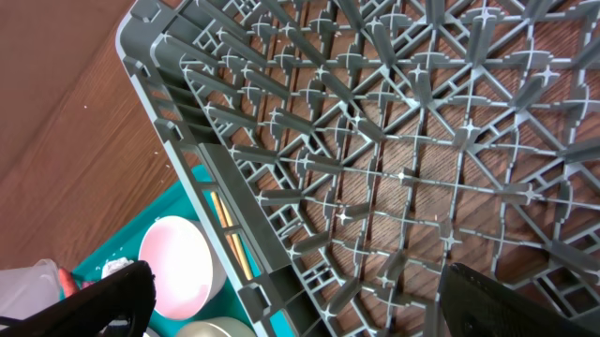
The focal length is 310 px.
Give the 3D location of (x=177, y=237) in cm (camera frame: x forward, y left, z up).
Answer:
(36.0, 14.2, -8.3)

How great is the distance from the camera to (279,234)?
13.20 inches

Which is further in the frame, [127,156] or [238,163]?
[127,156]

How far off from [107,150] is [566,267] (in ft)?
1.973

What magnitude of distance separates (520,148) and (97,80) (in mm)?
621

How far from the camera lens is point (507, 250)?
0.811 feet

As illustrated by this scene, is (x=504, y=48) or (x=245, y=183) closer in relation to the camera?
(x=504, y=48)

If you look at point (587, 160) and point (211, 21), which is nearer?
point (587, 160)

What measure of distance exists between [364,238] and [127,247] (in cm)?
36.8

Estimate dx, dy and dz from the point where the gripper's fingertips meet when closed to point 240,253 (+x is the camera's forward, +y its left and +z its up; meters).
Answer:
(0.189, 0.053, -0.046)

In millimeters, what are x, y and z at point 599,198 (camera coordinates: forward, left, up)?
(226, -226, -24)

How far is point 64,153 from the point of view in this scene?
22.21 inches

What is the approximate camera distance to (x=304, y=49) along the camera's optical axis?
11.67 inches

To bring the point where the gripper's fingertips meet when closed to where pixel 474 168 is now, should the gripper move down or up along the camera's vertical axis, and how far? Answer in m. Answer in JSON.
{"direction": "up", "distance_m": 0.033}

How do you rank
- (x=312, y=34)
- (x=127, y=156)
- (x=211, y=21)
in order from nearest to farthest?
1. (x=312, y=34)
2. (x=211, y=21)
3. (x=127, y=156)

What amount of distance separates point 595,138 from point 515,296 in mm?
220

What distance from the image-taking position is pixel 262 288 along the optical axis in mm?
268

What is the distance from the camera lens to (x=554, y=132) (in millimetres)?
241

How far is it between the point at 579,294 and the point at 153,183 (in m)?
0.490

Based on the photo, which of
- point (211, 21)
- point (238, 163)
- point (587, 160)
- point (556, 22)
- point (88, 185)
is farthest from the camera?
point (88, 185)

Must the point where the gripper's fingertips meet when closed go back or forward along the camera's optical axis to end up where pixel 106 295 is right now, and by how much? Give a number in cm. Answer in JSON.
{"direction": "back", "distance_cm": 2.3}

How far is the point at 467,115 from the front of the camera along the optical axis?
0.860ft

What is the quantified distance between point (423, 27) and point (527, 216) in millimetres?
190

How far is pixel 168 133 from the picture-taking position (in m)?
0.315

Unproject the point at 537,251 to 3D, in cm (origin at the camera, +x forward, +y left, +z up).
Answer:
(24.1, -19.3, -6.7)

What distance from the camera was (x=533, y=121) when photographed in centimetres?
24.4

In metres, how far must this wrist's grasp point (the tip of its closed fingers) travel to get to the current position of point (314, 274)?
0.239
